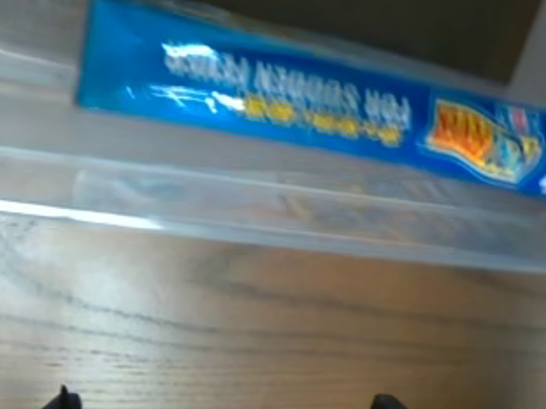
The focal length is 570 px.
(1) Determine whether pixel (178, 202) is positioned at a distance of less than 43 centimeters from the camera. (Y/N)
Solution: Y
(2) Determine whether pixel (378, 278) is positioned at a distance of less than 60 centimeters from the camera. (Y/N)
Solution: Y
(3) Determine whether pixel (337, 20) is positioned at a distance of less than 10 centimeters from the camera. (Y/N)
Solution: N
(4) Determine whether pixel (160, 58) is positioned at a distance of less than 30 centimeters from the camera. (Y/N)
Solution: Y
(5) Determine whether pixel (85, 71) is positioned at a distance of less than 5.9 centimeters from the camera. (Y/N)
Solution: N
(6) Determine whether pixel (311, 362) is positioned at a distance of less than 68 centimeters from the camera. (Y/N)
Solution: Y
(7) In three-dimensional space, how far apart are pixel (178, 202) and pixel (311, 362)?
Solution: around 12.0 centimeters
